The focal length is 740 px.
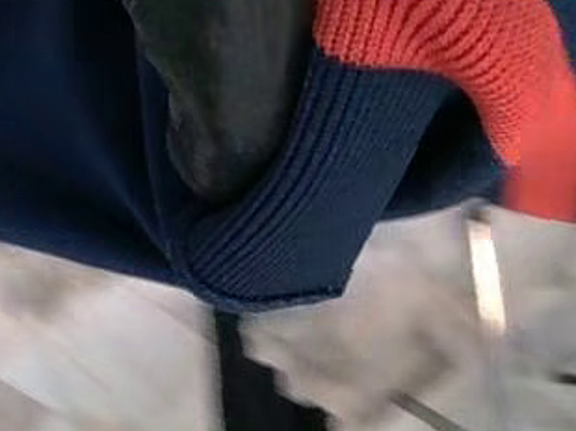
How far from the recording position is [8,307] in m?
1.06

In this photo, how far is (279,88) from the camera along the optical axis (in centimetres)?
6.4

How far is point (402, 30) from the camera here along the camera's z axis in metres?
0.06

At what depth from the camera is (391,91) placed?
0.06 metres

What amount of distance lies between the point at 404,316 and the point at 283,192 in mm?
1152

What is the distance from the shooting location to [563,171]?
5.22 inches

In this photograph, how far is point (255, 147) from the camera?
0.227 ft

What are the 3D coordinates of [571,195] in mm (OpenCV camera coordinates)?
(53, -4, 143)

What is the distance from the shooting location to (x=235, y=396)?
2.598 feet

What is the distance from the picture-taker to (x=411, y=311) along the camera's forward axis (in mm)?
1197

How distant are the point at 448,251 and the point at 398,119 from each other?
1091 mm

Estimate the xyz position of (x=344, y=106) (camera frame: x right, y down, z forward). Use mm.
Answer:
(5, -9, 64)

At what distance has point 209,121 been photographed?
6.6 cm

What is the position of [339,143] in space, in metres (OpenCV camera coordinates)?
(0.005, -0.006, 0.067)
